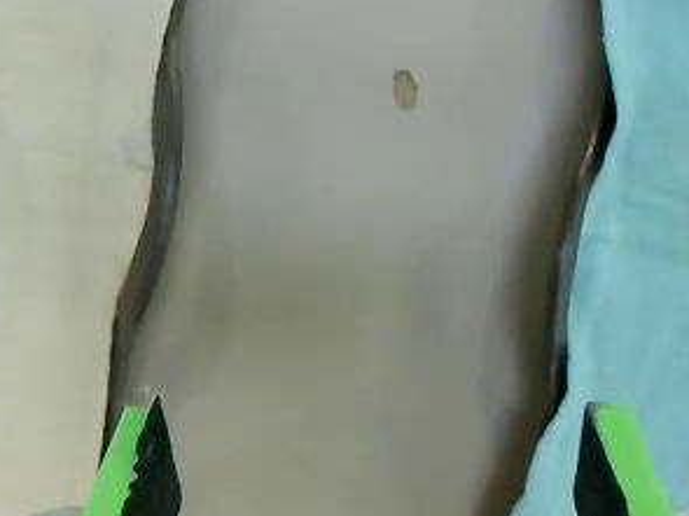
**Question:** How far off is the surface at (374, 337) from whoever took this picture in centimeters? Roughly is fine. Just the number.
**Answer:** 35

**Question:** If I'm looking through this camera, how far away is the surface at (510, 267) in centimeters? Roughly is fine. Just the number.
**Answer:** 35

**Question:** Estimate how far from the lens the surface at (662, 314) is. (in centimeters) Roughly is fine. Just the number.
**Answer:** 34

